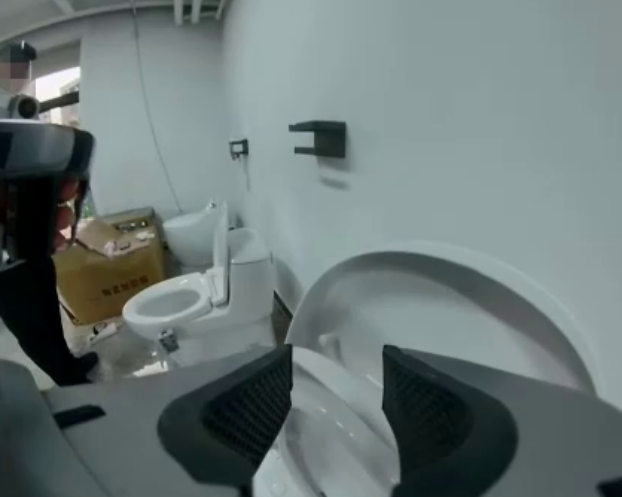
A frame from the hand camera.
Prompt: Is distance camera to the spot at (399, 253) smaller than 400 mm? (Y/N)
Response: Y

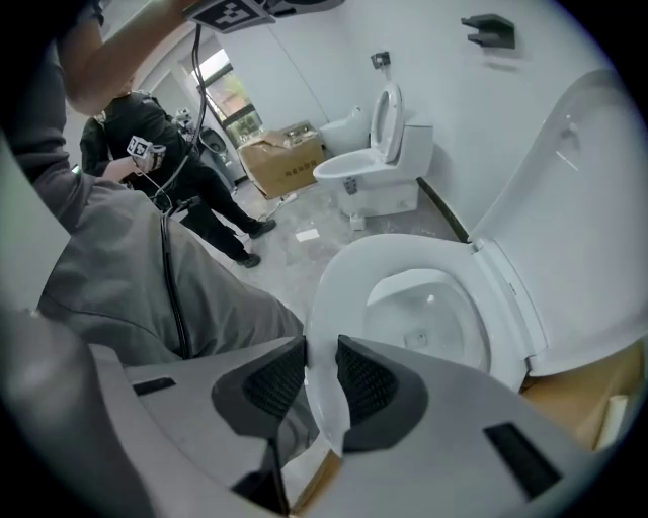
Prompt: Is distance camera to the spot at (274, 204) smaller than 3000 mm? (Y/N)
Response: Y

